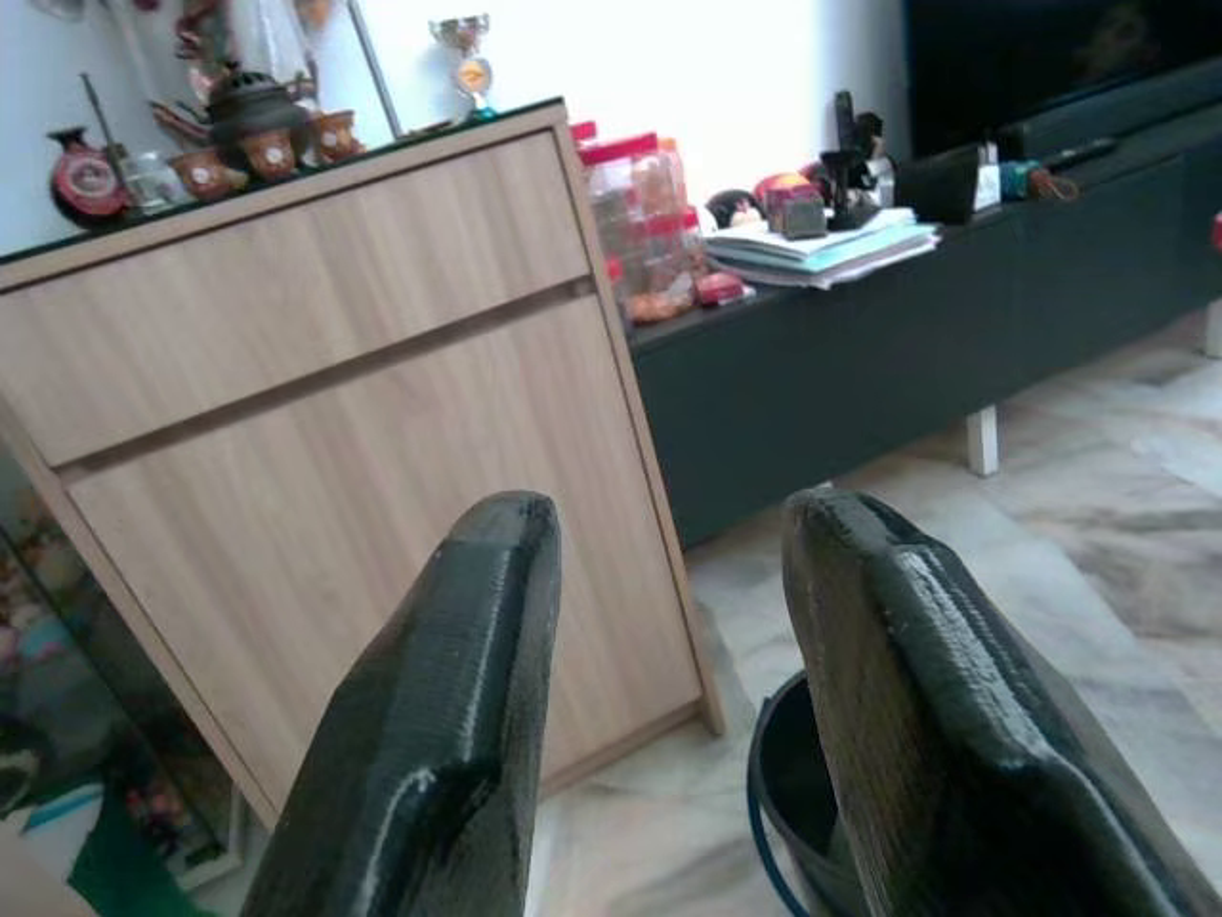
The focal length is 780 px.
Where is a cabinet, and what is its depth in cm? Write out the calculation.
Location: (365, 440)
Opposite edges: (96, 576), (646, 418)
Size in the image = √((646 − 96)² + (576 − 418)²) = 572 px
True size ≈ 60.9 cm
Depth = focal length × true size ÷ size in the image = 780 × 60.9 ÷ 572 = 83.0 cm
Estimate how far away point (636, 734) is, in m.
1.13
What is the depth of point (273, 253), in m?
0.75
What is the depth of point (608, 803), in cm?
112.4
